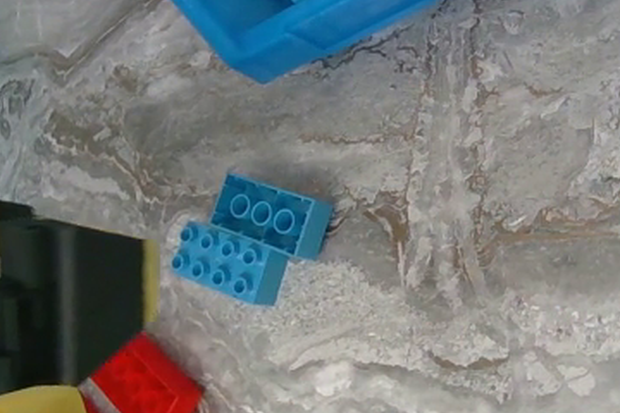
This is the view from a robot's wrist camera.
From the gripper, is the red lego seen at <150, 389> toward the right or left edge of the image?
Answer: left
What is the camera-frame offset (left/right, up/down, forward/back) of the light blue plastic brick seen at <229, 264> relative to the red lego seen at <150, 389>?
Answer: 1.7 inches to the right, then 2.7 inches up, then 0.0 inches back
